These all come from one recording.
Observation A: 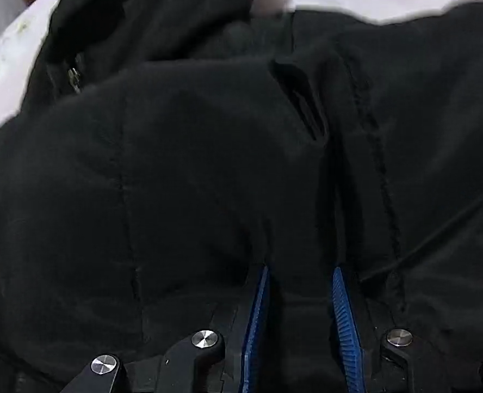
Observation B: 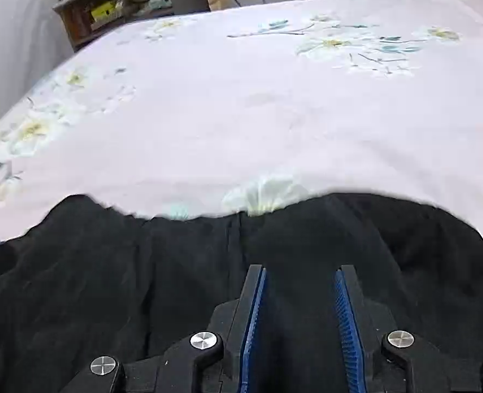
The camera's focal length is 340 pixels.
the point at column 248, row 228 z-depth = 8 inches.
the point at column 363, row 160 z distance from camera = 12 inches.
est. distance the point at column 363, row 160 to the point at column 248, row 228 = 7 inches.
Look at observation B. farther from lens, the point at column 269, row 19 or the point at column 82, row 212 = The point at column 269, row 19.
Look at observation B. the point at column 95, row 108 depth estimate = 22 inches.
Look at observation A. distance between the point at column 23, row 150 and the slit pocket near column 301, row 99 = 5 inches.
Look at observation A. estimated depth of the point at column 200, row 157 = 5 inches.
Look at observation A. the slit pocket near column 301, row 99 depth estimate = 5 inches.
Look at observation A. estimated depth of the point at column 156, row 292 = 4 inches.
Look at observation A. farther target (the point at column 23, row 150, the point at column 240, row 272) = The point at column 23, row 150.
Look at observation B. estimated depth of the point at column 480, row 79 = 15 inches.
